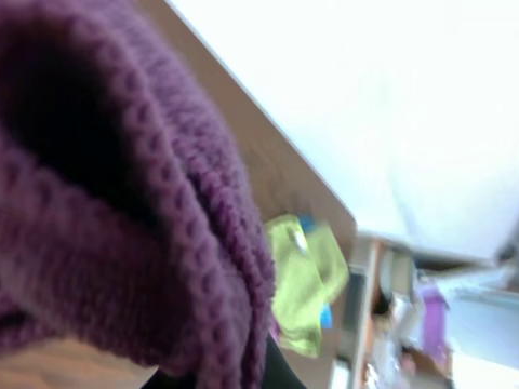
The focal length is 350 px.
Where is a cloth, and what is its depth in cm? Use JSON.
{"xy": [307, 254], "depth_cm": 56.3}
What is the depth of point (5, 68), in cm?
6.7
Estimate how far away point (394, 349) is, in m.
1.365
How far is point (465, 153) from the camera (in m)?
0.570
